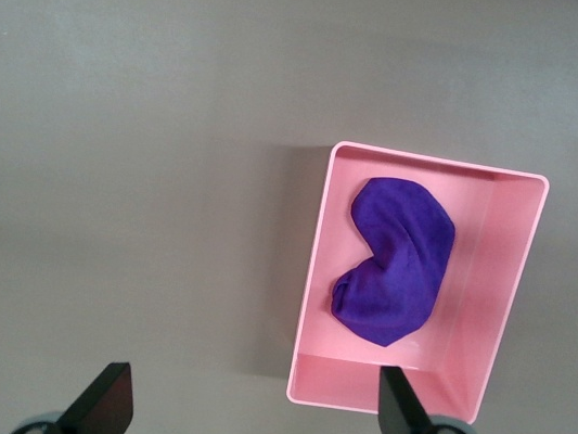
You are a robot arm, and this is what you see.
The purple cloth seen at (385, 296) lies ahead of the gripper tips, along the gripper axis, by 37.6 cm.
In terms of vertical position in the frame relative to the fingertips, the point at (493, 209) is further up.
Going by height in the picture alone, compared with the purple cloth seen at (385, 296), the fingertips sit lower.
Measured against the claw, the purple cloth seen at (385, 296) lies right.
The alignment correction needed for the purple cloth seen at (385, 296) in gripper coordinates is 14.2 cm right and 8.2 cm down.
